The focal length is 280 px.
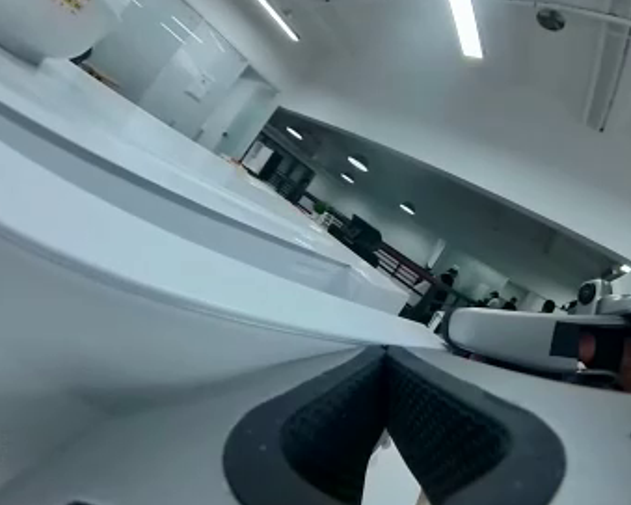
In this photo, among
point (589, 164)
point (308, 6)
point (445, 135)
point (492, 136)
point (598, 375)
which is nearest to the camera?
point (598, 375)

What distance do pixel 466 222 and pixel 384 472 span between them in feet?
14.673

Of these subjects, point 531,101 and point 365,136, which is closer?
point 531,101

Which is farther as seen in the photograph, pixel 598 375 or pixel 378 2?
pixel 378 2

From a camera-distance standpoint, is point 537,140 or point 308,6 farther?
point 308,6

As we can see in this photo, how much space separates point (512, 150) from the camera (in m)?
2.528

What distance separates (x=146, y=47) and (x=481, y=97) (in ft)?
16.354

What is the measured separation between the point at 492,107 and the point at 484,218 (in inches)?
73.47

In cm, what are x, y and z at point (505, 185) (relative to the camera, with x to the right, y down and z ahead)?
(209.5, -71.5, 258.9)

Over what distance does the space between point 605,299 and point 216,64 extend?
220.10 inches

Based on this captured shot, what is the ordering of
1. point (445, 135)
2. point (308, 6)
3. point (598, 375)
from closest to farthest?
point (598, 375) < point (445, 135) < point (308, 6)

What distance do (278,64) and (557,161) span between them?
5.004 meters

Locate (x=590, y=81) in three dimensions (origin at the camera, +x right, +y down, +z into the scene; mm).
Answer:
(2438, -1518, 1458)

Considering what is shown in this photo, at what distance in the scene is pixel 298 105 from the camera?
4759 mm

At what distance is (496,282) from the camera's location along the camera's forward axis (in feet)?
13.005

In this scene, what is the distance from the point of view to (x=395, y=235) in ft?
15.848

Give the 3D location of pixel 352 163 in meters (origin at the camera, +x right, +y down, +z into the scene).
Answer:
(0.667, -1.683, 5.080)

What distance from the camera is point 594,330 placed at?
111 millimetres

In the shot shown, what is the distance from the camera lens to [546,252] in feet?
11.099

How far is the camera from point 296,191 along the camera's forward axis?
16.955ft

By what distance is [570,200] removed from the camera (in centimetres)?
212.9

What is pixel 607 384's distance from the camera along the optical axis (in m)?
0.109

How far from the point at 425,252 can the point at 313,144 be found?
9.501 feet
